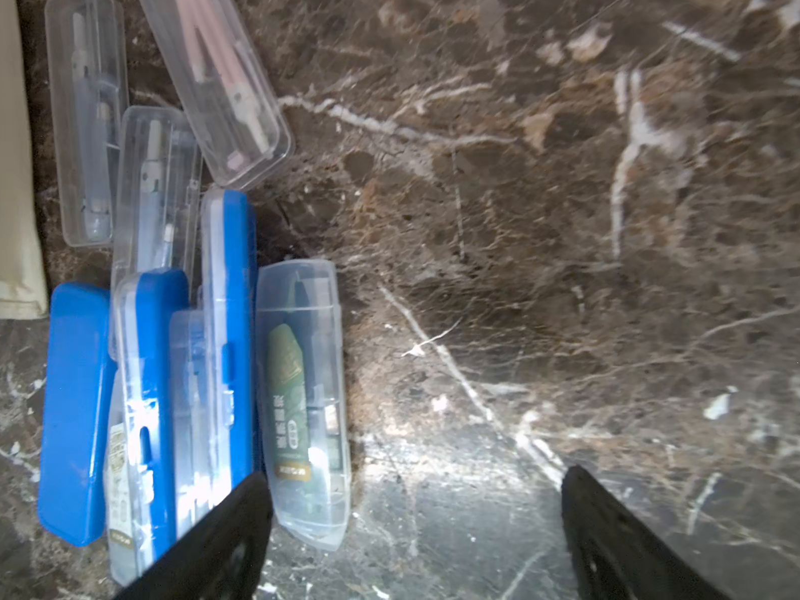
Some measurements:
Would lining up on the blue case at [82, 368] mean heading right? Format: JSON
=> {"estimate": false}
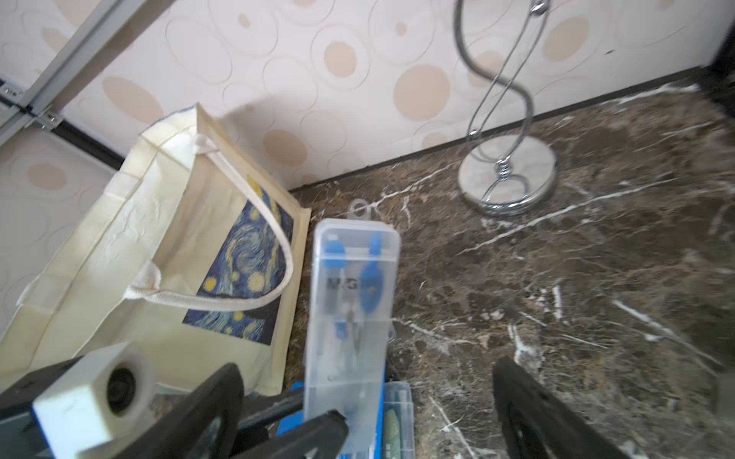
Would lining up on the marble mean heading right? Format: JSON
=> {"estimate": true}
